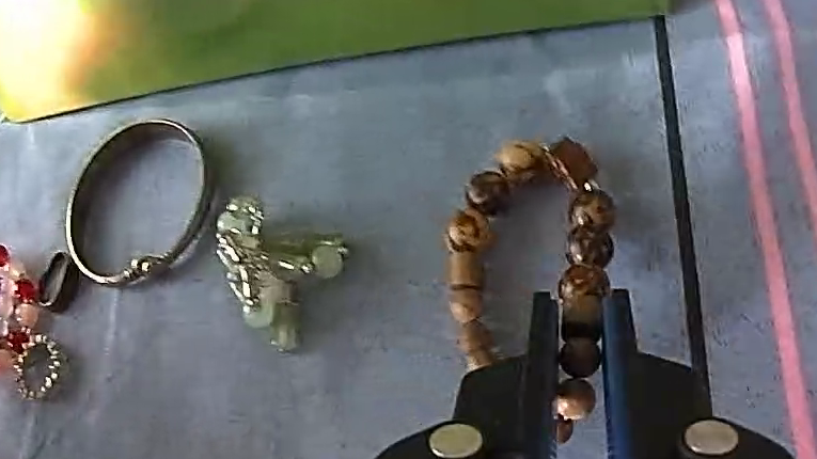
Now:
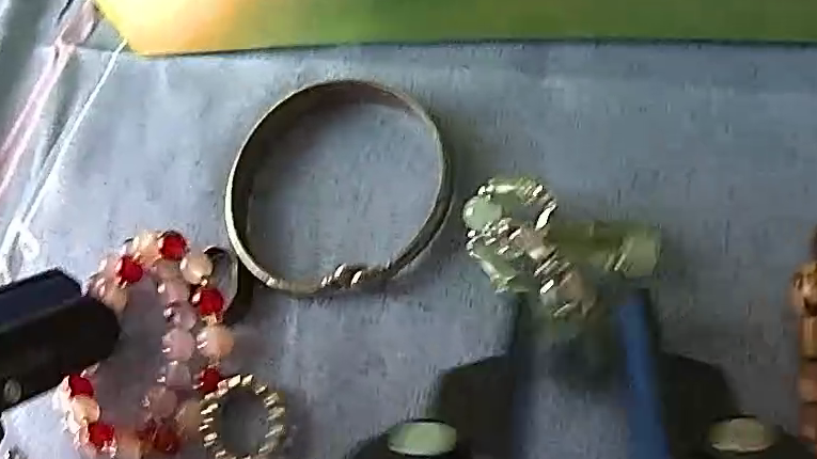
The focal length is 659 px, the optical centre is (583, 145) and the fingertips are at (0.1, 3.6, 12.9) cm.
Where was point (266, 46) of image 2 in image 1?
[103, 102]
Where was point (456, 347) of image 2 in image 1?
[218, 311]
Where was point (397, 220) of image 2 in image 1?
[180, 221]
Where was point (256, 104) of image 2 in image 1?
[92, 148]
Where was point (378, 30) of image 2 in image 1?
[180, 78]
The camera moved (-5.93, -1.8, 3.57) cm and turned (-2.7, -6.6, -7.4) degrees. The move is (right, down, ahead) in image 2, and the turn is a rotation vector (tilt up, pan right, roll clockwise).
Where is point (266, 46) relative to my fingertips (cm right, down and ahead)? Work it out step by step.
In image 1: (103, 102)
Lens distortion: too large to triangulate
Estimated depth: about 18.5 cm
Right of the camera: about -9.8 cm
Down from the camera: about -3.0 cm
From the fingertips = (right, down, depth) - fingertips = (-9.8, -3.0, 18.5) - (0.1, 3.6, 12.9) = (-9.9, -6.6, 5.6) cm
Would the fingertips close on that exact spot? no
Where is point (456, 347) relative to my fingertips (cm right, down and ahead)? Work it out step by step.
In image 1: (218, 311)
Lens distortion: too large to triangulate
Estimated depth: about 13.2 cm
Right of the camera: about -2.7 cm
Down from the camera: about 4.3 cm
From the fingertips = (right, down, depth) - fingertips = (-2.7, 4.3, 13.2) - (0.1, 3.6, 12.9) = (-2.8, 0.7, 0.3) cm
Would the fingertips close on that exact spot? maybe
